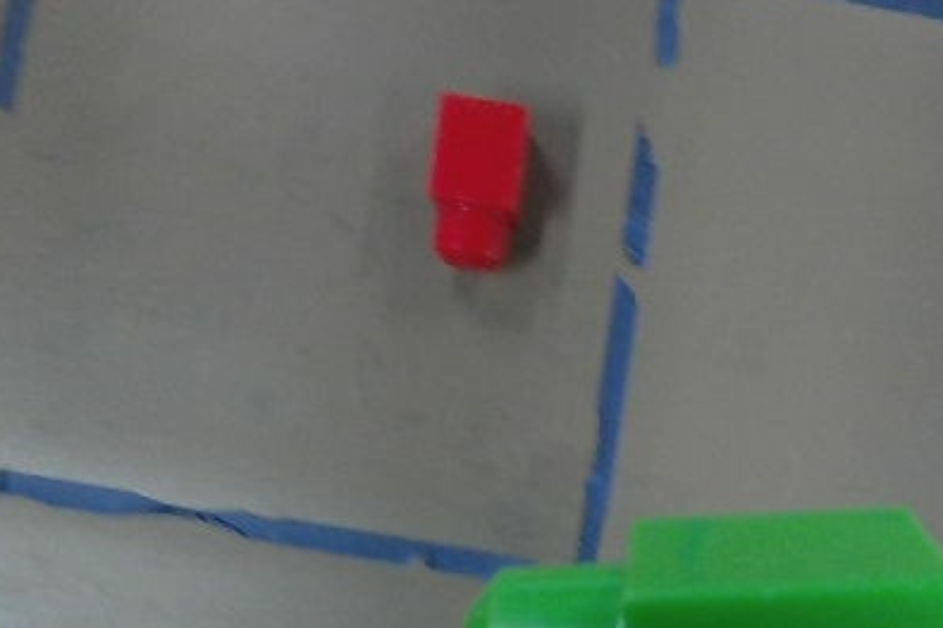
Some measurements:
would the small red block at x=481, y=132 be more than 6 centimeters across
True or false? false
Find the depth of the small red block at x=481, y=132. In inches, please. Maybe 15.2 inches.
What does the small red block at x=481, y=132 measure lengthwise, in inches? Approximately 2.3 inches.
